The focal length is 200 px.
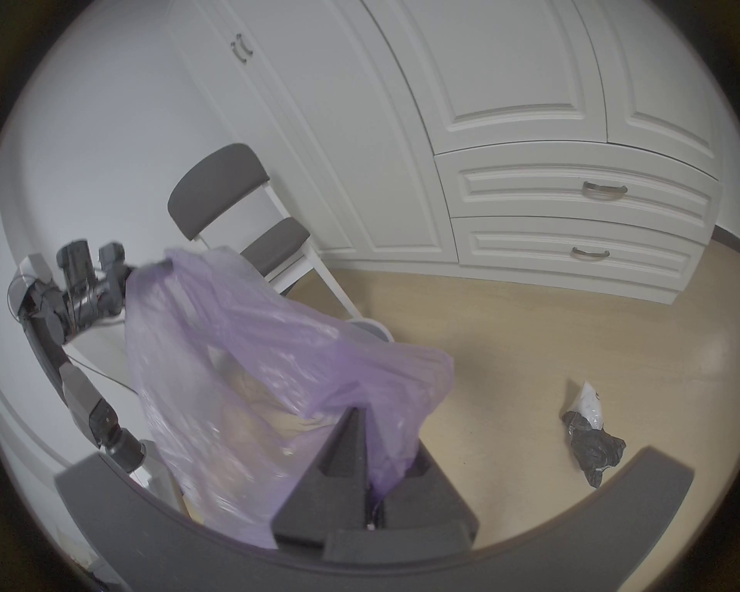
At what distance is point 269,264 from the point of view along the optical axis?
1.382 ft

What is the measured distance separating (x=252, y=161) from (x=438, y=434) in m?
1.014

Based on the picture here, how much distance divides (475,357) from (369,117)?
0.700 m

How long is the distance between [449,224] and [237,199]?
73.4 cm

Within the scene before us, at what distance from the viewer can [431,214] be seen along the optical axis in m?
0.559

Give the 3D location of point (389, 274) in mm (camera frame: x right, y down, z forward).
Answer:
(90, -102, 911)

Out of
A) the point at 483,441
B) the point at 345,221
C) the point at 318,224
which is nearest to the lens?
the point at 483,441

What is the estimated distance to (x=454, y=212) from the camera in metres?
0.513

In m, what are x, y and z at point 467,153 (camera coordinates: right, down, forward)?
(0.225, -0.328, 0.368)

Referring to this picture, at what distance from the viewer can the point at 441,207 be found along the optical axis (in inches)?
20.57

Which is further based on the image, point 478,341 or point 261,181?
point 261,181

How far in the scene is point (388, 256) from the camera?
2.705 ft

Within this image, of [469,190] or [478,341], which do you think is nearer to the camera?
[469,190]

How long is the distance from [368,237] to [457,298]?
0.414 m

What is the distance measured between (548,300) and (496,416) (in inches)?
15.37

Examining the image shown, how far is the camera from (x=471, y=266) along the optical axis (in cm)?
64.2

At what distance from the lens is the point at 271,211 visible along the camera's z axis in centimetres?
106.0

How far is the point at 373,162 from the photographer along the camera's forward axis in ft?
1.677

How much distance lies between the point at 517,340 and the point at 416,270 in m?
0.463

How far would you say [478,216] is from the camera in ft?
1.586

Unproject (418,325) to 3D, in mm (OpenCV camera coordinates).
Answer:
(166, 97, 662)

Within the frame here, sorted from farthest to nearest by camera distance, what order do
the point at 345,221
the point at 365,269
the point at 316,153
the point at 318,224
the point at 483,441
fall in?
the point at 365,269
the point at 318,224
the point at 345,221
the point at 316,153
the point at 483,441

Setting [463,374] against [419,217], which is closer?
[463,374]
